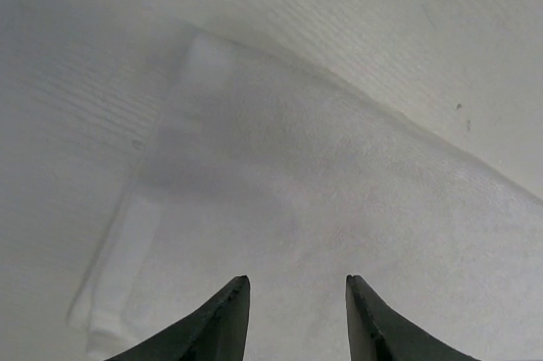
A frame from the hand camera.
Query: from the fingertips, is the towel located at <396, 221> under 20 cm away
Reply YES or NO.
Result: YES
